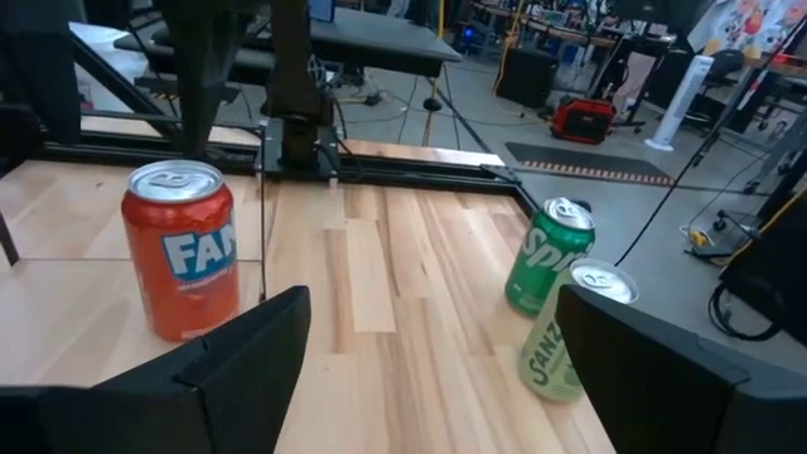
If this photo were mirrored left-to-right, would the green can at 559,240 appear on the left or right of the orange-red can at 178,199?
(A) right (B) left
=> (B) left
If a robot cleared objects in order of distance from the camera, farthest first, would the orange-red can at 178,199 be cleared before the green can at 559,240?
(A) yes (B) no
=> (B) no
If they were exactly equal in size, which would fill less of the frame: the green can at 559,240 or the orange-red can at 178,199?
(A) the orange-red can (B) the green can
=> (B) the green can
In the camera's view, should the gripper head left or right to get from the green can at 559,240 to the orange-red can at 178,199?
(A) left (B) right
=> (A) left
